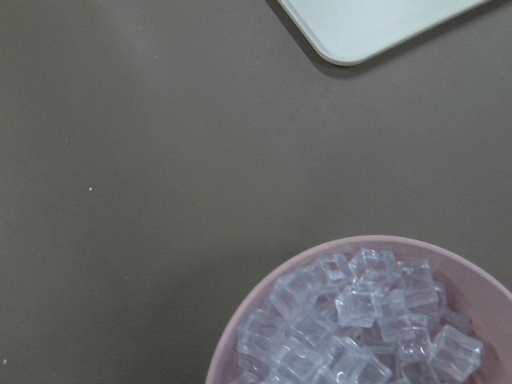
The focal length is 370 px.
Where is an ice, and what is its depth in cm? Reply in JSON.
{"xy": [456, 352], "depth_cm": 22.5}
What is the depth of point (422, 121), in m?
0.367
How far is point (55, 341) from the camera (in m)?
0.305
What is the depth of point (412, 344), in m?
0.229
